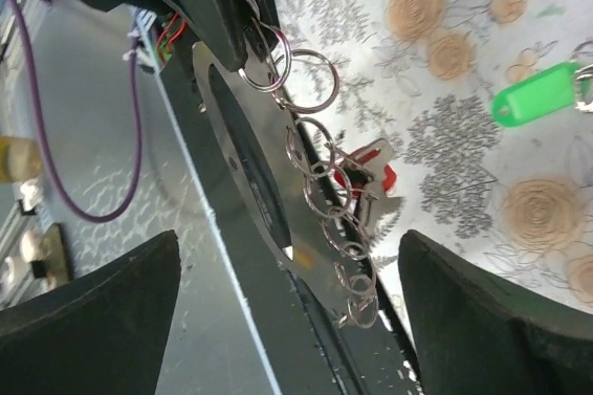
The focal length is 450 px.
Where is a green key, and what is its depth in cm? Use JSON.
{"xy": [541, 94], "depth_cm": 23.7}
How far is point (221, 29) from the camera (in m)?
0.147
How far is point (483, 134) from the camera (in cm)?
26.0
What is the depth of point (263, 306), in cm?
37.4
